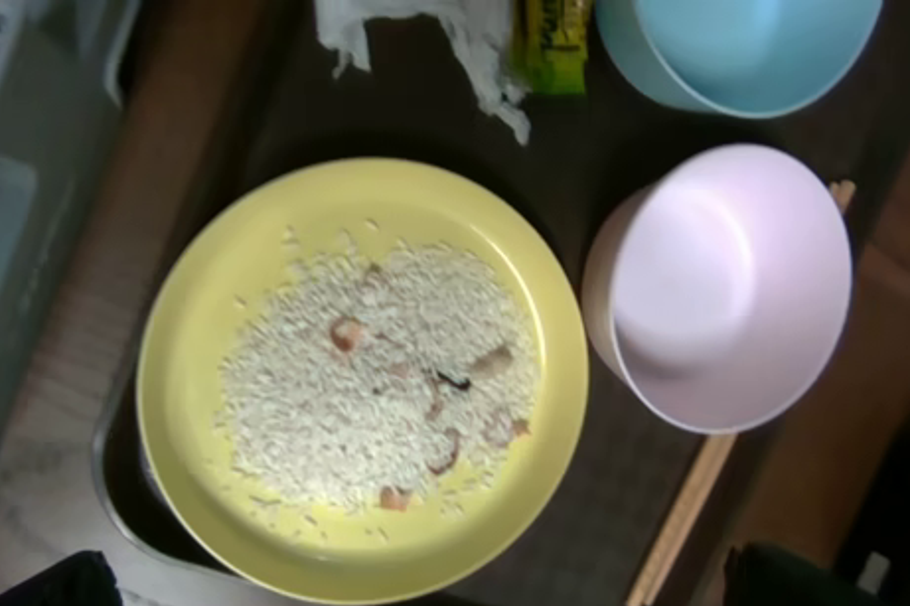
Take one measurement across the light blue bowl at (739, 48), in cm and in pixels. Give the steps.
Actual span ≈ 9.6 cm
Opposite edges: (612, 59), (855, 59)
Span in the image = 855 − 612 = 243 px
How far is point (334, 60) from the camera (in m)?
0.25
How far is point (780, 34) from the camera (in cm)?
28.9
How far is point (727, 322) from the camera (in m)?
0.32
